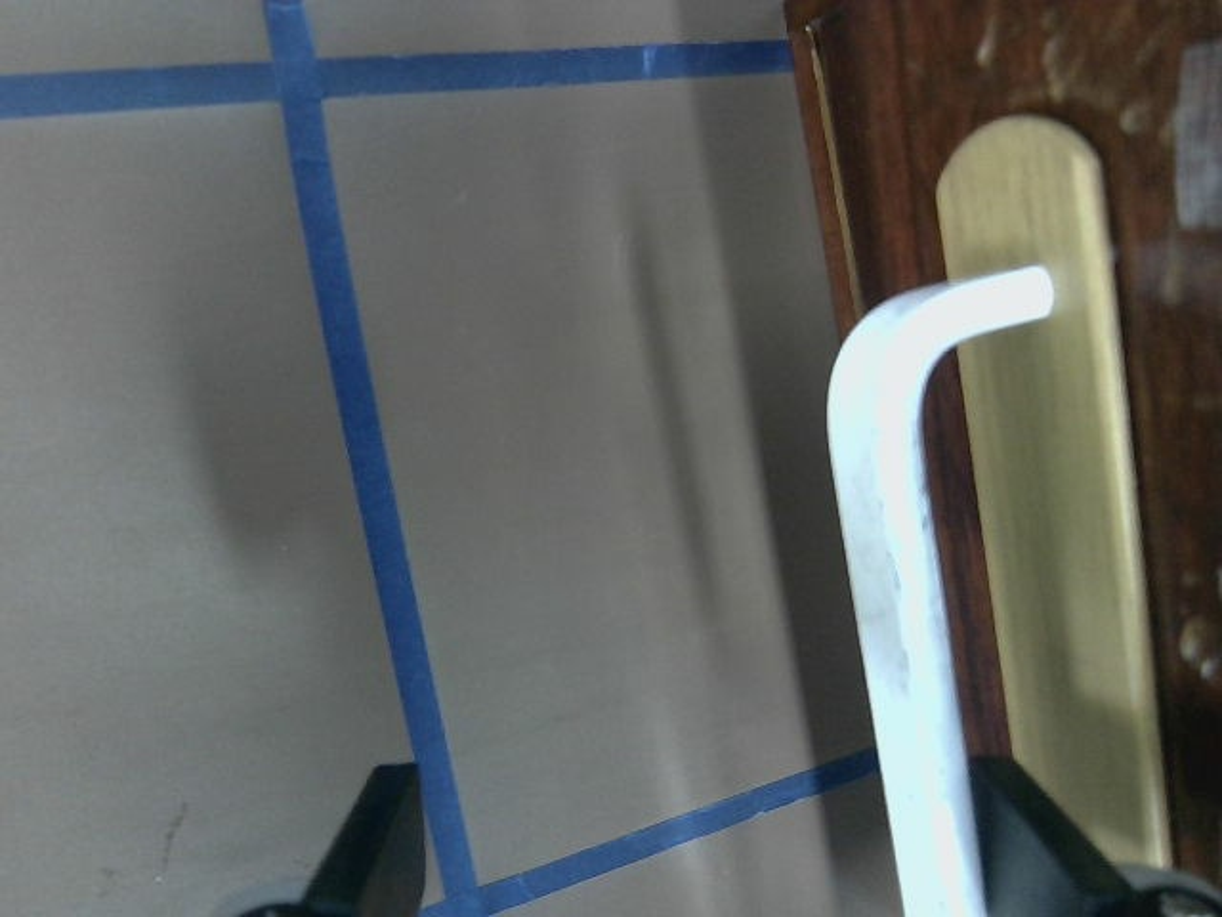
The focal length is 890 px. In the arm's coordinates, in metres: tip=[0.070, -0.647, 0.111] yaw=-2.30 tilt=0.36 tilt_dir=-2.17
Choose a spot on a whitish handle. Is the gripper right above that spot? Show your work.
Whitish handle: at (890, 574)
Where the gripper would land: (526, 632)
Gap right in the picture ≈ 0.025 m
Gap up in the picture ≈ 0.040 m
Picture right, in the arm's axes = (cos(yaw), sin(yaw)) = (cos(-2.30), sin(-2.30)) = (-0.666, -0.746)
Picture up, in the arm's axes = (-sin(yaw), cos(yaw)) = (0.746, -0.666)
Move = gap right · picture right + gap up · picture up = 0.025 · (-0.666, -0.746) + 0.040 · (0.746, -0.666) = (0.013, -0.045) m
Goal = tip + move = (0.070, -0.647) + (0.013, -0.045) = (0.083, -0.692) m
Length of the move = √(0.013² + (-0.045)²) = 0.047 m
Lined up (within 0.02 m)? 0.047 ≥ 0.02, so no
